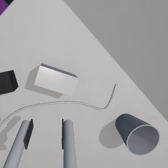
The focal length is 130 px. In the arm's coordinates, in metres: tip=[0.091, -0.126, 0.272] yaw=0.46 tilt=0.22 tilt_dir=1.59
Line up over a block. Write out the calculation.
Block: pixel (56, 79)
Spot straight below the gripper: (49, 85)
Gap right in the picture ≈ 0.016 m
Gap up in the picture ≈ 0.027 m
Picture right, in the arm's axes = (cos(yaw), sin(yaw)) = (cos(0.46), sin(0.46)) = (0.896, 0.444)
Picture up, in the arm's axes = (-sin(yaw), cos(yaw)) = (-0.444, 0.896)
Move = gap right × picture right + gap up × picture up = 0.016 × (0.896, 0.444) + 0.027 × (-0.444, 0.896) = (0.002, 0.031) m
Target = tip + move = (0.091, -0.126) + (0.002, 0.031) = (0.093, -0.095) m
Length of the move = √(0.002² + 0.031²) = 0.031 m
Lined up already (within 0.02 m)? 0.031 ≥ 0.02, so no
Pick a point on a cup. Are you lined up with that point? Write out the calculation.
Cup: pixel (140, 137)
Spot straight below the gripper: (49, 85)
Gap right in the picture ≈ 0.240 m
Gap up in the picture ≈ -0.140 m
Picture right, in the arm's axes = (cos(yaw), sin(yaw)) = (cos(0.46), sin(0.46)) = (0.896, 0.444)
Picture up, in the arm's axes = (-sin(yaw), cos(yaw)) = (-0.444, 0.896)
Move = gap right × picture right + gap up × picture up = 0.240 × (0.896, 0.444) + (-0.140) × (-0.444, 0.896) = (0.277, -0.019) m
Target = tip + move = (0.091, -0.126) + (0.277, -0.019) = (0.368, -0.145) m
Length of the move = √(0.277² + (-0.019)²) = 0.278 m
Lined up (within 0.02 m)? 0.278 ≥ 0.02, so no
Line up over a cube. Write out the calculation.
Cube: pixel (3, 82)
Spot straight below the gripper: (49, 85)
Gap right in the picture ≈ -0.098 m
Gap up in the picture ≈ 0.020 m
Picture right, in the arm's axes = (cos(yaw), sin(yaw)) = (cos(0.46), sin(0.46)) = (0.896, 0.444)
Picture up, in the arm's axes = (-sin(yaw), cos(yaw)) = (-0.444, 0.896)
Move = gap right × picture right + gap up × picture up = -0.098 × (0.896, 0.444) + 0.020 × (-0.444, 0.896) = (-0.097, -0.026) m
Target = tip + move = (0.091, -0.126) + (-0.097, -0.026) = (-0.006, -0.152) m
Length of the move = √((-0.097)² + (-0.026)²) = 0.100 m
Lined up already (within 0.02 m)? 0.100 ≥ 0.02, so no
